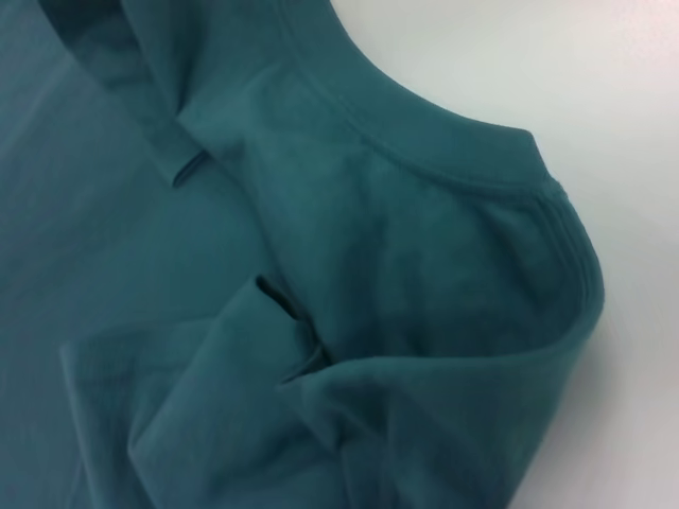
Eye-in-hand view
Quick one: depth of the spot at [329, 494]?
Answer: ~23.5 cm.
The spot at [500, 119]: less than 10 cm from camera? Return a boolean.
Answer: False
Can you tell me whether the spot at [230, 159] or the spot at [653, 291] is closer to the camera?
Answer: The spot at [653, 291].
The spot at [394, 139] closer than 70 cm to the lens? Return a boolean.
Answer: True
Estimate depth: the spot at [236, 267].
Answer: ~29.5 cm.
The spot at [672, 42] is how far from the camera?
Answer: ~23.6 cm.
